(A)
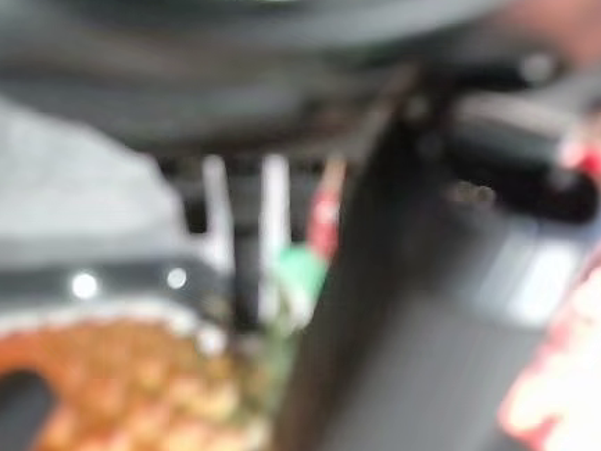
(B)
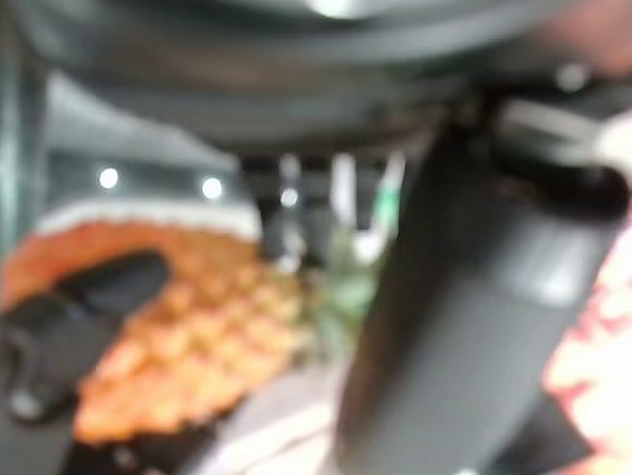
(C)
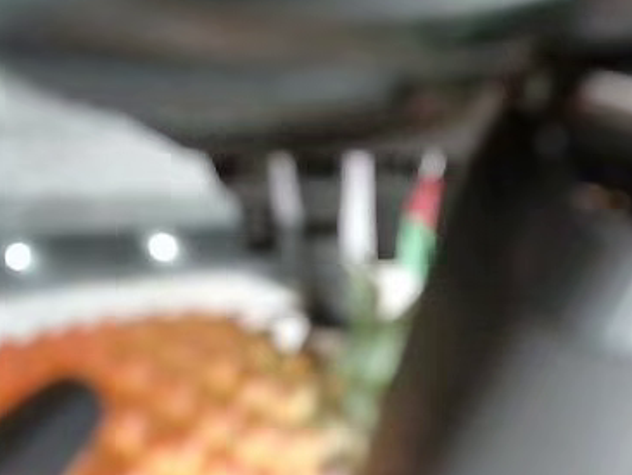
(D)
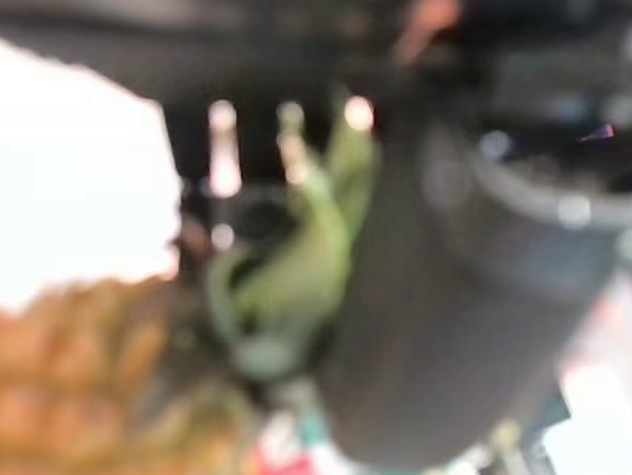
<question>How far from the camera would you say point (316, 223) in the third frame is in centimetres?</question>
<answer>14.9 cm</answer>
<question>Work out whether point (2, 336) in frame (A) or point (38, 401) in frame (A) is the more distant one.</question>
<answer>point (2, 336) in frame (A)</answer>
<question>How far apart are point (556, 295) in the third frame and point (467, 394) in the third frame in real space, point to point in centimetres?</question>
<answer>2.2 cm</answer>
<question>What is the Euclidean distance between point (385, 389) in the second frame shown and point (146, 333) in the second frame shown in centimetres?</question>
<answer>10.7 cm</answer>
